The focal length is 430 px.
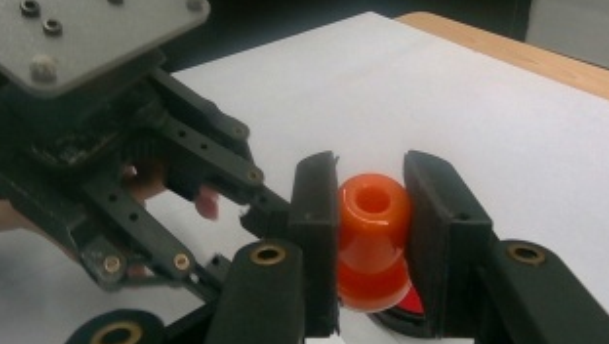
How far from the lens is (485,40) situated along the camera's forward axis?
0.532 meters

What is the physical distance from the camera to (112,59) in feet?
0.386

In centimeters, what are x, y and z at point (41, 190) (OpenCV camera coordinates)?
(-8.8, 0.6, 14.8)

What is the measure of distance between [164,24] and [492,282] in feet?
0.369

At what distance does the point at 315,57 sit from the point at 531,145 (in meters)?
0.269

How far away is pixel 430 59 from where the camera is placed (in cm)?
46.3

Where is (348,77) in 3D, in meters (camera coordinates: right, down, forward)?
(0.048, -0.102, 0.452)

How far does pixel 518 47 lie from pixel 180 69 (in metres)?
0.424

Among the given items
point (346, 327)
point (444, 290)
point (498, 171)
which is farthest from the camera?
point (498, 171)

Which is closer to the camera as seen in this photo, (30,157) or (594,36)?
(30,157)

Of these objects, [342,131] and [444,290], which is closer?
[444,290]

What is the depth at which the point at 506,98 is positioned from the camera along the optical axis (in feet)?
1.254

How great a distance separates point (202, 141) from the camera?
17.8cm

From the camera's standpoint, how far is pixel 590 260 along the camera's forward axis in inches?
9.22

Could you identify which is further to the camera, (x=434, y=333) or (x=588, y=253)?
(x=588, y=253)

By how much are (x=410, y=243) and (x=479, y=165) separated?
248 mm

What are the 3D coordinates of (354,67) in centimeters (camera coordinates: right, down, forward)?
(5.6, -11.7, 46.9)

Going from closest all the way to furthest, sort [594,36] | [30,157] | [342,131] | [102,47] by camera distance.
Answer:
[102,47], [30,157], [342,131], [594,36]

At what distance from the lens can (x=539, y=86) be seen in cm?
39.2

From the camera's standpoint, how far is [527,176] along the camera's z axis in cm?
29.6

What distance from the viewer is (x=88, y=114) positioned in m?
0.136

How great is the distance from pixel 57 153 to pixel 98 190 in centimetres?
1.8

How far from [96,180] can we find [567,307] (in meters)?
0.150
